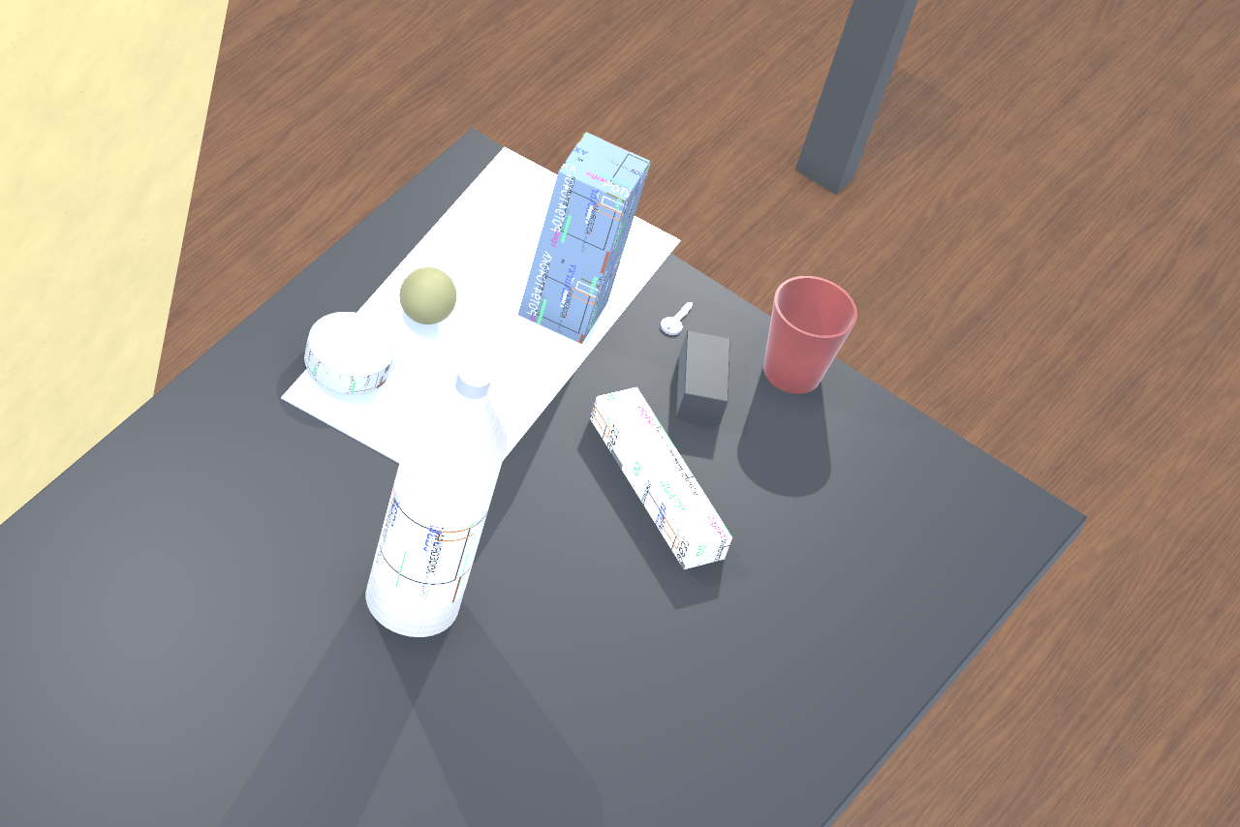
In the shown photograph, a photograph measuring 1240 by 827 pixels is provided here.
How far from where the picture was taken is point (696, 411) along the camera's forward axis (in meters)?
3.804

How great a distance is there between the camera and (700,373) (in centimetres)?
381.1

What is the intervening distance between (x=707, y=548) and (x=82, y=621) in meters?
0.602

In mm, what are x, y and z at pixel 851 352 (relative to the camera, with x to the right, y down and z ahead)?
(307, -80, 5122)

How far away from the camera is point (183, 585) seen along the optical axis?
353.4 centimetres

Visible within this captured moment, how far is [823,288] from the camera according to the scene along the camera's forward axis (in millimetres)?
3856

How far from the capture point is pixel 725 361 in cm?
382.9

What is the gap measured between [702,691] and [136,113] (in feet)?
3.230

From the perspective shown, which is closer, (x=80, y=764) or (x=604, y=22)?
(x=80, y=764)

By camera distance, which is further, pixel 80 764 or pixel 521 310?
pixel 521 310

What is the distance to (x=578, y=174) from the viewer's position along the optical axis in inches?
146.39

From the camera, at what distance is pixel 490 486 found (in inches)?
135.00

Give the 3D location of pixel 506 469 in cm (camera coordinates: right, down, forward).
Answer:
(-11.0, 5.4, 371.8)

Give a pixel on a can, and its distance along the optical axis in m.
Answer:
(349, 352), 3.726 m

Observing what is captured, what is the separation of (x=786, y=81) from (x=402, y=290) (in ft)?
5.779

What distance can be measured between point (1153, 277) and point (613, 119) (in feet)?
2.559

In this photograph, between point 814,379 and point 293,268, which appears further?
point 293,268

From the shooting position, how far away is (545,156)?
206.78 inches

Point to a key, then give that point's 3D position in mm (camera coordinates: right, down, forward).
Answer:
(674, 322), at (55, -92, 3898)
